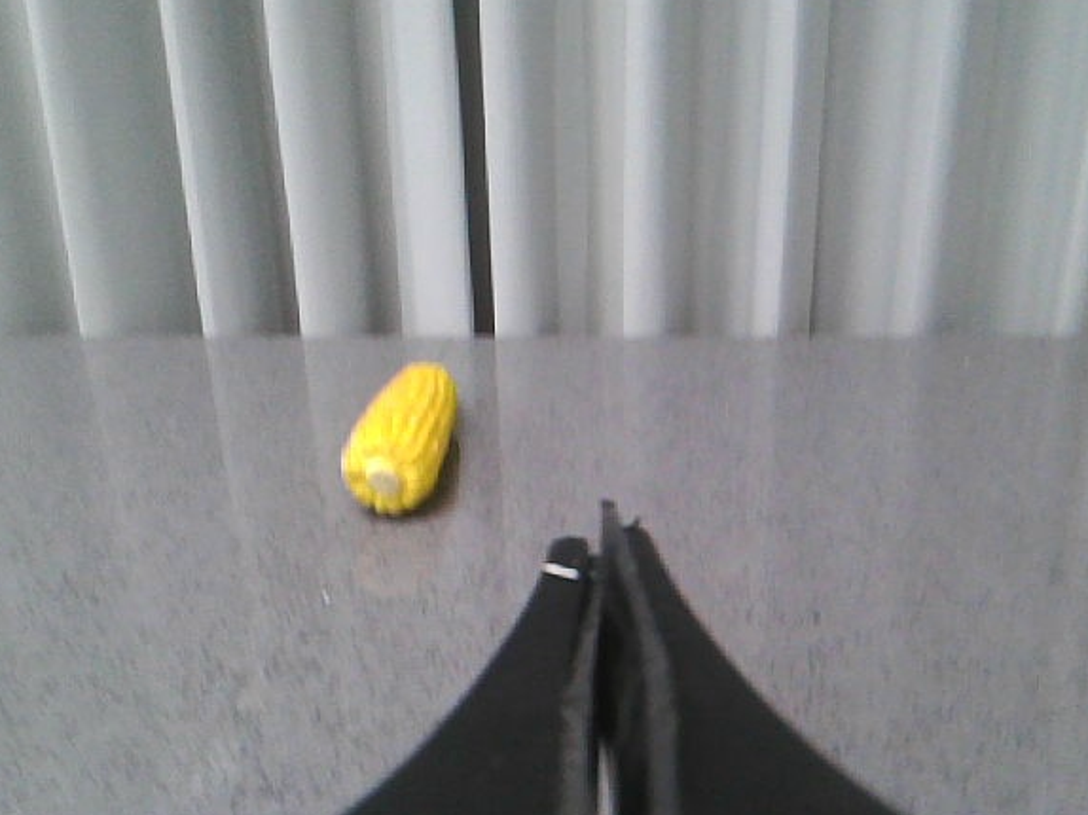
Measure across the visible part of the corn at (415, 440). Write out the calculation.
True size ≈ 5.1 cm
Endpoints: (358, 423), (447, 450)
Apparent size = √((447 - 358)² + (450 - 423)²) = 93 px
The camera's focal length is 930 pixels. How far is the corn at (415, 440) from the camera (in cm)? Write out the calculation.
Depth = focal length · true size / apparent size = 930 · 5.1 / 93 = 51.0 cm
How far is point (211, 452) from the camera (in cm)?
58.9
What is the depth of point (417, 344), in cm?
80.2
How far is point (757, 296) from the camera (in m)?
0.80
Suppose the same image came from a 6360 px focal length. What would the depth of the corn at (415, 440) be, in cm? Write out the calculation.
Depth = focal length · true size / apparent size = 6360 · 5.1 / 93 = 348.8 cm
